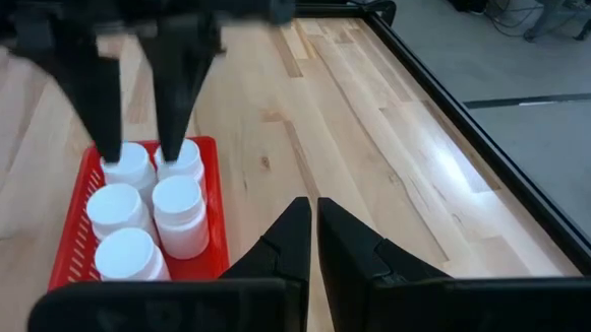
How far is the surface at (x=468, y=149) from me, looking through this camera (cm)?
43.6 centimeters
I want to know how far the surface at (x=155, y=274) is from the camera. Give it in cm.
22.7 centimeters
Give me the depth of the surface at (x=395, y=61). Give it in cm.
57.3 centimeters
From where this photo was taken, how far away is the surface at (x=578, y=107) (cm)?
219.4 centimeters
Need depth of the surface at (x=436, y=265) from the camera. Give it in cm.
31.7 centimeters
